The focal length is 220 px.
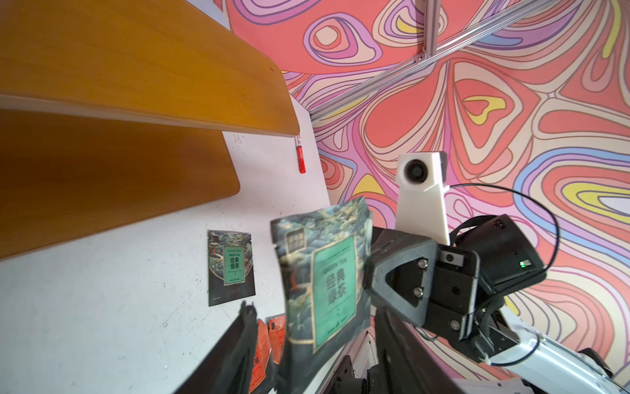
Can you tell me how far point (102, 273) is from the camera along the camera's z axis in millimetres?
193

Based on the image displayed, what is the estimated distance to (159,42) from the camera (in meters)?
0.136

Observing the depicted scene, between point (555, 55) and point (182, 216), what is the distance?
0.953m

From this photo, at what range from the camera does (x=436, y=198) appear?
0.198 metres

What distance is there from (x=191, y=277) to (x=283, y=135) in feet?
0.639

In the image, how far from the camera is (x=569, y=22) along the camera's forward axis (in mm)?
589

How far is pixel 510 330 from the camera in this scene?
26.2 cm

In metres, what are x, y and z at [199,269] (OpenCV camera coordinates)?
(-0.146, 0.088, 0.275)

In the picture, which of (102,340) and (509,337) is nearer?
(102,340)

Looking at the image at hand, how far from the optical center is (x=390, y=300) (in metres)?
0.146

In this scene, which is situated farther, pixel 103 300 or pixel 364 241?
pixel 103 300

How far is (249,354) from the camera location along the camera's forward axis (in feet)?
0.275

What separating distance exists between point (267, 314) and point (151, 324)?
178mm

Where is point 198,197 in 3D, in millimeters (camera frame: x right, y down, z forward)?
(-155, 5, 290)

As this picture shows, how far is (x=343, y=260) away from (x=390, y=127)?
749mm

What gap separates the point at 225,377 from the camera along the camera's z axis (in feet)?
0.205

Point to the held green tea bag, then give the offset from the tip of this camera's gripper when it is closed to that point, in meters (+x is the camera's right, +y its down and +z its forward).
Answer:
(326, 283), offset (0.005, -0.010, 0.012)

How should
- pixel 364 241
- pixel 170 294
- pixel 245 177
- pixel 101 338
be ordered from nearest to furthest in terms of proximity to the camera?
1. pixel 364 241
2. pixel 101 338
3. pixel 170 294
4. pixel 245 177
